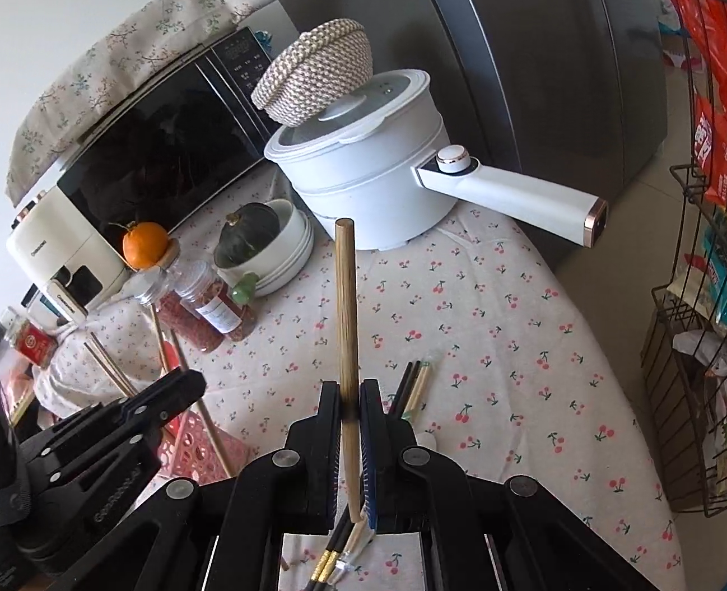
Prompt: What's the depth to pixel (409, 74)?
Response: 15.1 in

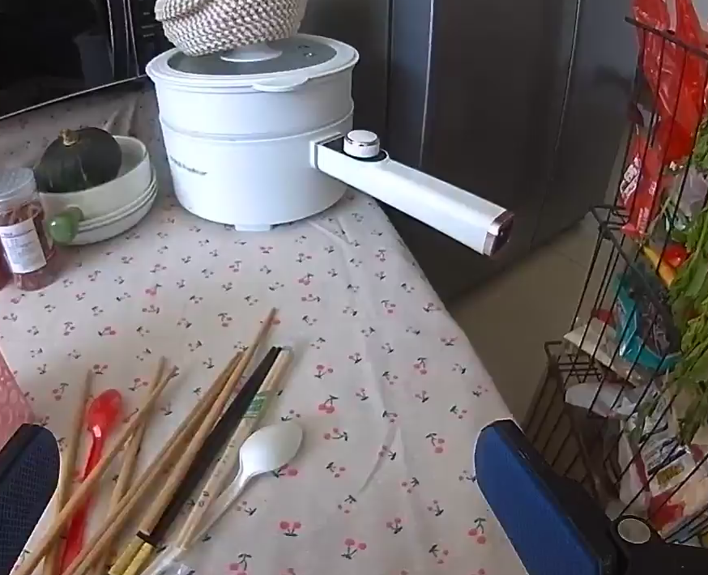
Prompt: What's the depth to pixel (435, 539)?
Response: 11.3 in

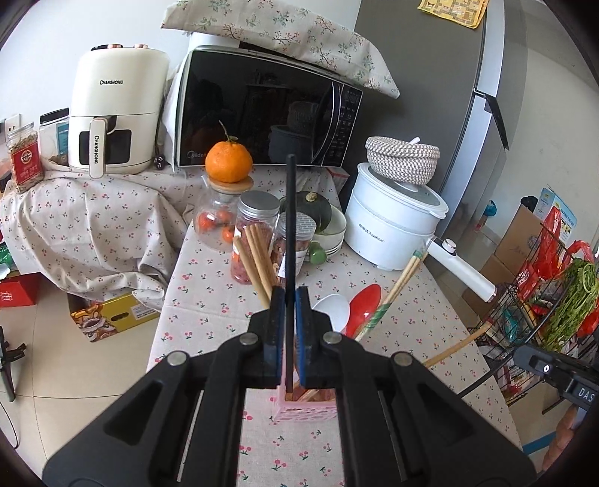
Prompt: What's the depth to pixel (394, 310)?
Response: 15.5 in

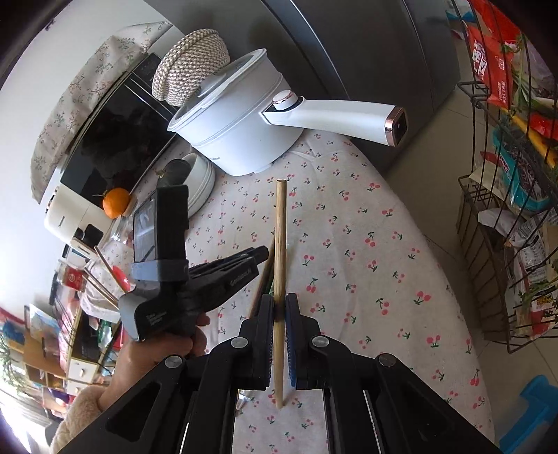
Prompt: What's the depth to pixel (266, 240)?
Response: 12.4 in

